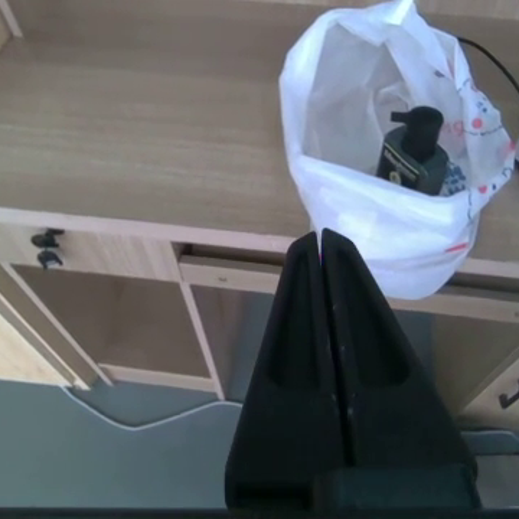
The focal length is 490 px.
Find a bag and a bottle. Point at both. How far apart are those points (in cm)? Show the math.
Bag: at (376, 65), depth: about 62.3 cm
Bottle: at (414, 157), depth: about 45.6 cm
Difference across the image: about 15.8 cm
Depth difference = 62.3 - 45.6 = 16.7 cm
Straight-line distance = sqrt(difference across the image^2 + depth difference^2) = sqrt(15.8^2 + 16.7^2) = 23.0 cm
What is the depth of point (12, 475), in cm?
106.1
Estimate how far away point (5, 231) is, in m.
0.602
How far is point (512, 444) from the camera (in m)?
1.083
